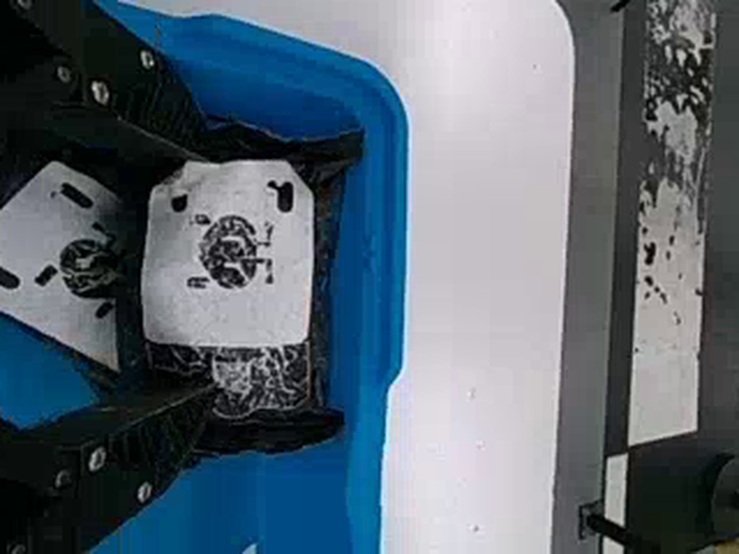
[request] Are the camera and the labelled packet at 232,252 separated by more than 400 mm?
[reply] No
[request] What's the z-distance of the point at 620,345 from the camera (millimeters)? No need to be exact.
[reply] Somewhere near 1552 mm.
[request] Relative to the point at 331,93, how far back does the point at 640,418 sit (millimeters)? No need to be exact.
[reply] Estimated 1435 mm.
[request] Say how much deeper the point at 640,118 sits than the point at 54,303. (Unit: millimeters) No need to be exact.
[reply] By about 1396 mm.
